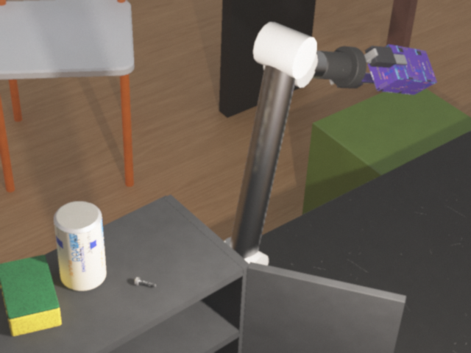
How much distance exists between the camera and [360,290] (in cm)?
135.0

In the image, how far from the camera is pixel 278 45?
1405 mm

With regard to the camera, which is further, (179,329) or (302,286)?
(179,329)

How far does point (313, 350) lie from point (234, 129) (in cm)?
183.3

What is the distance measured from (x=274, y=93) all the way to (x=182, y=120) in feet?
5.99

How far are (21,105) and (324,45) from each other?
1.22 meters

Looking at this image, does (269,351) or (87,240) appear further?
(269,351)

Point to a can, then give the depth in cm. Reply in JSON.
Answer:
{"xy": [80, 245], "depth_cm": 126.5}

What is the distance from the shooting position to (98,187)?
2.96 meters

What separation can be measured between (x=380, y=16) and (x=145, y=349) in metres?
2.73

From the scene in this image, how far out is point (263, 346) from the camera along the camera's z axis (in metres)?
1.48

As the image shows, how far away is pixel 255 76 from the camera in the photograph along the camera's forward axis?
3.24 m

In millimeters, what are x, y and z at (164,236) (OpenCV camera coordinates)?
(-110, 93, 1422)

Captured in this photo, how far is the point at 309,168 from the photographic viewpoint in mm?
2711

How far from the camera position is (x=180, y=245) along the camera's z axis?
140.7 cm

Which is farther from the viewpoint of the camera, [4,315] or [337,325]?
[337,325]

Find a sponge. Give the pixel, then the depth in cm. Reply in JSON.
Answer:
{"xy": [29, 295], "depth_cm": 126.3}

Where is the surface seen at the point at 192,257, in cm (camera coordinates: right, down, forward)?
(-6.5, 12.3, 138.8)

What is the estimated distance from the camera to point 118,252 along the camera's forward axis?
1391 mm
